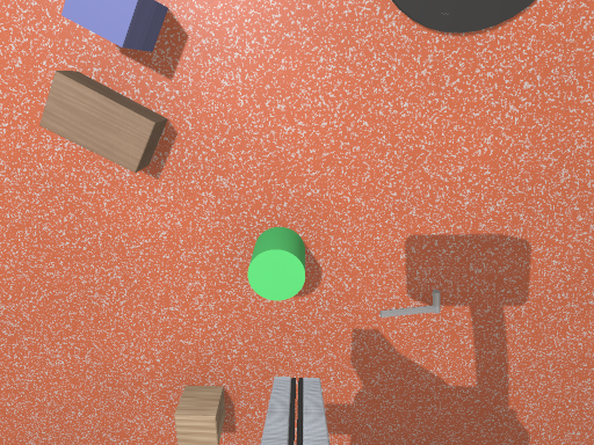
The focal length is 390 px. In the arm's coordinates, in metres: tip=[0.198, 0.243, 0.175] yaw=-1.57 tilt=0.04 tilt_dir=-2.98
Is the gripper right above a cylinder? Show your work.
Cylinder: at (277, 264)
Going straight down, the gripper lands at: (299, 278)
Error right in the image ≈ -0.012 m
Error up in the image ≈ 0.008 m
Image right, in the arm's axes = (cos(yaw), sin(yaw)) = (cos(-1.57), sin(-1.57)) = (0.001, -1.000)
Image up, in the arm's axes = (-sin(yaw), cos(yaw)) = (1.000, 0.001)
Move = error right · image right + error up · image up = -0.012 · (0.001, -1.000) + 0.008 · (1.000, 0.001) = (0.008, 0.012) m
Target = tip + move = (0.198, 0.243) + (0.008, 0.012) = (0.206, 0.255) m
Distance to move = √(0.008² + 0.012²) = 0.014 m
Lined up (within 0.02 m)? 0.014 < 0.02, so yes
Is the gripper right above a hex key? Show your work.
Hex key: at (415, 309)
Going straight down, the gripper lands at: (299, 278)
Error right in the image ≈ 0.076 m
Error up in the image ≈ -0.037 m
Image right, in the arm's axes = (cos(yaw), sin(yaw)) = (cos(-1.57), sin(-1.57)) = (0.001, -1.000)
Image up, in the arm's axes = (-sin(yaw), cos(yaw)) = (1.000, 0.001)
Move = error right · image right + error up · image up = 0.076 · (0.001, -1.000) + (-0.037) · (1.000, 0.001) = (-0.037, -0.076) m
Target = tip + move = (0.198, 0.243) + (-0.037, -0.076) = (0.161, 0.167) m
Distance to move = √((-0.037)² + (-0.076)²) = 0.085 m
Lined up (within 0.02 m)? 0.085 ≥ 0.02, so no
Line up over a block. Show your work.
Block: at (102, 119)
Going straight down, the gripper lands at: (299, 278)
Error right in the image ≈ -0.101 m
Error up in the image ≈ 0.081 m
Image right, in the arm's axes = (cos(yaw), sin(yaw)) = (cos(-1.57), sin(-1.57)) = (0.001, -1.000)
Image up, in the arm's axes = (-sin(yaw), cos(yaw)) = (1.000, 0.001)
Move = error right · image right + error up · image up = -0.101 · (0.001, -1.000) + 0.081 · (1.000, 0.001) = (0.081, 0.101) m
Target = tip + move = (0.198, 0.243) + (0.081, 0.101) = (0.279, 0.344) m
Distance to move = √(0.081² + 0.101²) = 0.129 m
Already lined up (within 0.02 m)? 0.129 ≥ 0.02, so no
